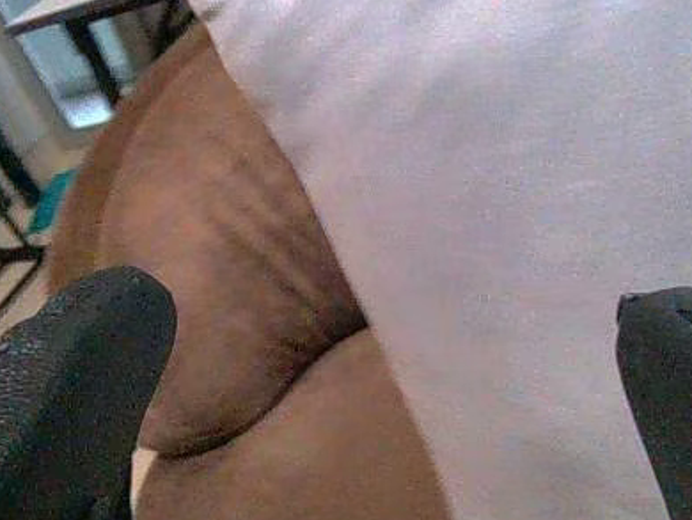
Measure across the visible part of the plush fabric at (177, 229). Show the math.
Real size ≈ 32.3 cm
Endpoints: (119, 117), (269, 407)
Size in the image = √((269 - 119)² + (407 - 117)²) = 326 px
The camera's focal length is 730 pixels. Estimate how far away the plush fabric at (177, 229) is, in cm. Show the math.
Depth = focal length × real size / size in the image = 730 × 32.3 / 326 = 72.3 cm
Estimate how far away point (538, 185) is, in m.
0.212
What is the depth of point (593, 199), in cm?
20.6
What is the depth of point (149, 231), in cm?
65.2
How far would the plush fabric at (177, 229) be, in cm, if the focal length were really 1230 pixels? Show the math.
Depth = focal length × real size / size in the image = 1230 × 32.3 / 326 = 121.9 cm
